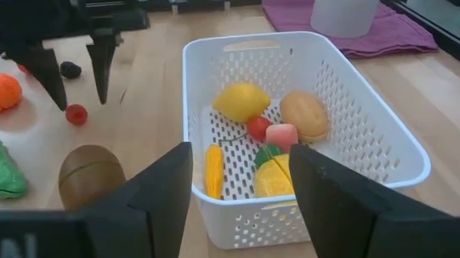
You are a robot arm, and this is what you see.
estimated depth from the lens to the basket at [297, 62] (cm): 31
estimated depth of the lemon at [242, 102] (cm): 29
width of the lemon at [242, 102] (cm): 5
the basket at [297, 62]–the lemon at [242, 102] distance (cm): 8
